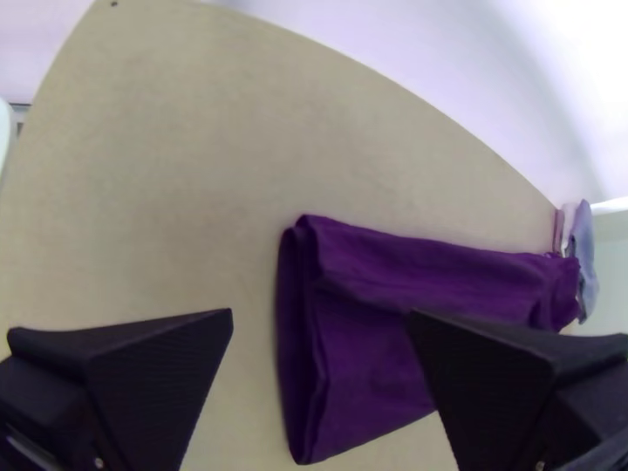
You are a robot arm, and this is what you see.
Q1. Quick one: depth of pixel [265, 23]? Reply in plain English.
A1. In this image, the depth of pixel [265, 23] is roughly 238 mm.

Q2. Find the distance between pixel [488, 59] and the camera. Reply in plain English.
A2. The distance from the camera to pixel [488, 59] comes out to 323 mm.

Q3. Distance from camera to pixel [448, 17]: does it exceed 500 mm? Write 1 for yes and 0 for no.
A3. 0

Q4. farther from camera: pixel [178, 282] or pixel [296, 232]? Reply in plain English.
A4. Checking pixel [178, 282] against pixel [296, 232], the farther from the camera turns out to be pixel [296, 232].

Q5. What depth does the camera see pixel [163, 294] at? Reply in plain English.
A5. The estimated depth of pixel [163, 294] from the camera is 175 mm.

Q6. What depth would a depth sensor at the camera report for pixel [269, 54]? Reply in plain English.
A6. Looking through the camera, pixel [269, 54] is about 236 mm away.

